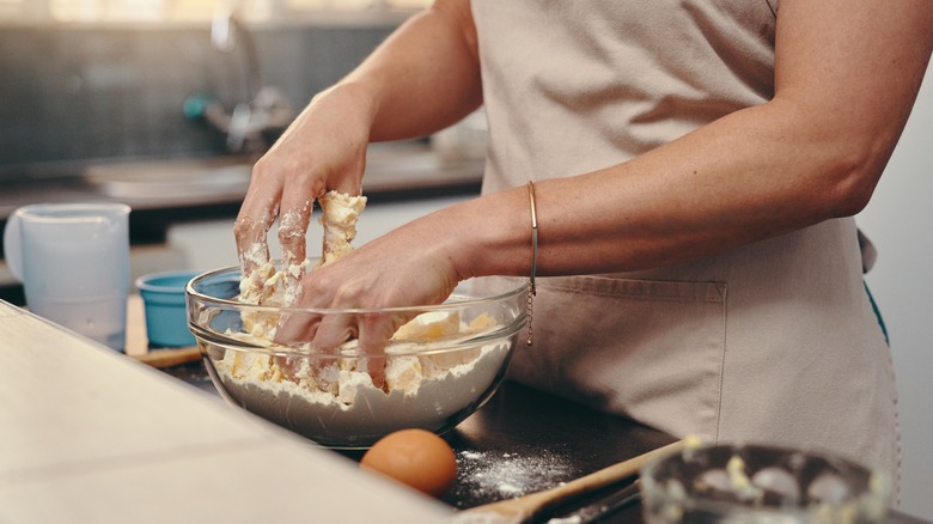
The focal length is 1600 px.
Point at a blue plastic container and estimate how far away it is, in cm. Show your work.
Location: (166, 308)
Edges: (163, 272), (170, 346)
Size in pixels = √((170 - 163)² + (346 - 272)²) = 74 px
Real size ≈ 6.3 cm
Depth = focal length · real size / size in pixels = 1600 · 6.3 / 74 = 136.2 cm
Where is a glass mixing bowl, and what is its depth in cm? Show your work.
Location: (345, 375)
Edges: (206, 363), (507, 360)
Size in pixels = √((507 - 206)² + (363 - 360)²) = 301 px
Real size ≈ 20.1 cm
Depth = focal length · real size / size in pixels = 1600 · 20.1 / 301 = 106.8 cm
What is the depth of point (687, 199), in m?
1.065
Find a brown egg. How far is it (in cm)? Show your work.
Location: (414, 459)
Edges: (370, 449), (456, 470)
Size in pixels = √((456 - 370)² + (470 - 449)²) = 89 px
Real size ≈ 5.3 cm
Depth = focal length · real size / size in pixels = 1600 · 5.3 / 89 = 95.3 cm
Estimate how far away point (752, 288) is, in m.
1.180
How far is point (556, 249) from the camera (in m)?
1.086
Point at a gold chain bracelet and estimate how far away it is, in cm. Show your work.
Location: (532, 260)
Edges: (530, 345), (534, 183)
Size in pixels = √((534 - 530)² + (345 - 183)²) = 162 px
Real size ≈ 11.3 cm
Depth = focal length · real size / size in pixels = 1600 · 11.3 / 162 = 111.6 cm
